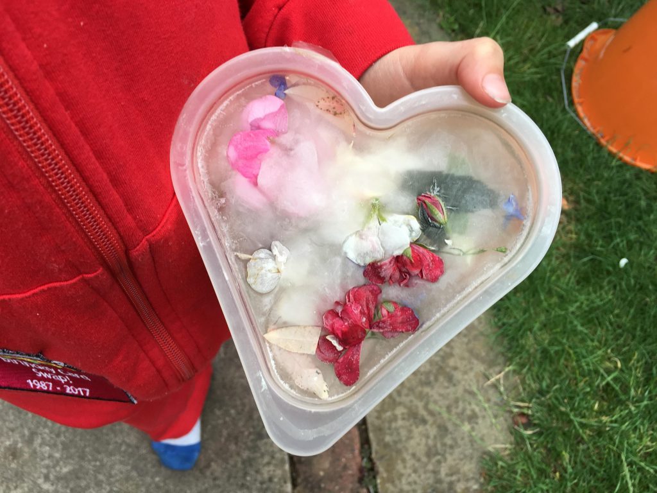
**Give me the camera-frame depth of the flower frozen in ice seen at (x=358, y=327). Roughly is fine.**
0.24 m.

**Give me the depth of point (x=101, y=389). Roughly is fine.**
0.29 m.

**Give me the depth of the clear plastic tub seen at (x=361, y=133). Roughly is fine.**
0.25 m.

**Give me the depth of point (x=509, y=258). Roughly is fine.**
0.25 m.

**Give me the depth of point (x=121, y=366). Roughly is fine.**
0.26 m.

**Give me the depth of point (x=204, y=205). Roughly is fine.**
0.24 m.

